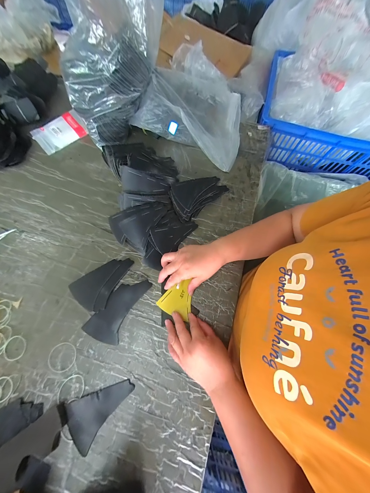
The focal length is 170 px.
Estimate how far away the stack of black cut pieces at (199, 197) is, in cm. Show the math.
Endpoints: (176, 212), (218, 178)
Actual span ≈ 15.4 cm
Span in pixels = √((218 − 176)² + (212 − 178)²) = 54 px
Depth = focal length × actual span ÷ span in pixels = 170 × 15.4 ÷ 54 = 48.5 cm
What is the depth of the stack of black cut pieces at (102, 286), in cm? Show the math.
Endpoints: (74, 298), (133, 262)
Actual span ≈ 16.7 cm
Span in pixels = √((133 − 74)² + (298 − 262)²) = 69 px
Depth = focal length × actual span ÷ span in pixels = 170 × 16.7 ÷ 69 = 41.1 cm
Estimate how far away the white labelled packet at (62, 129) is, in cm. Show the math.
Endpoints: (39, 145), (83, 121)
Actual span ≈ 16.5 cm
Span in pixels = √((83 − 39)² + (145 − 121)²) = 50 px
Depth = focal length × actual span ÷ span in pixels = 170 × 16.5 ÷ 50 = 56.1 cm
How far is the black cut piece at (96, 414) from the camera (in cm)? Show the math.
Endpoints: (129, 380), (78, 451)
Actual span ≈ 16.5 cm
Span in pixels = √((129 − 78)² + (451 − 380)²) = 87 px
Depth = focal length × actual span ÷ span in pixels = 170 × 16.5 ÷ 87 = 32.2 cm
